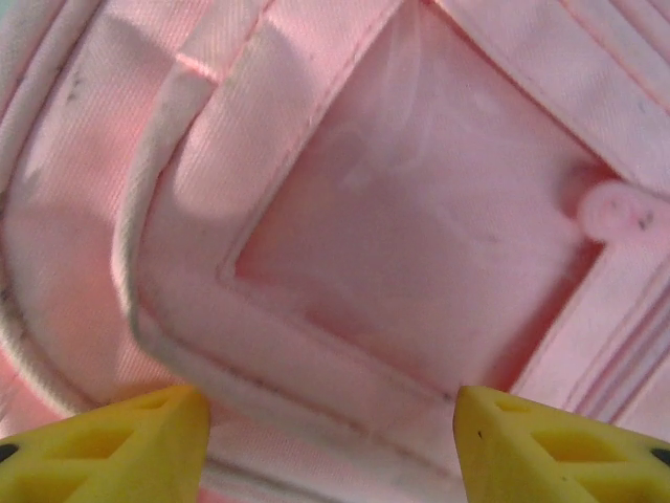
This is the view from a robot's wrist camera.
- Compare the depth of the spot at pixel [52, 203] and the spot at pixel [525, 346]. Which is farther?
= spot at pixel [525, 346]
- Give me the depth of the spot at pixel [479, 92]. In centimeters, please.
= 9.8
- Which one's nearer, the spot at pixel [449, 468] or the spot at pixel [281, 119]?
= spot at pixel [281, 119]
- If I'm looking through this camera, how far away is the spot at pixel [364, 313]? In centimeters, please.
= 10.3
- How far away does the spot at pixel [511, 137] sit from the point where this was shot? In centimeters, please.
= 10.2
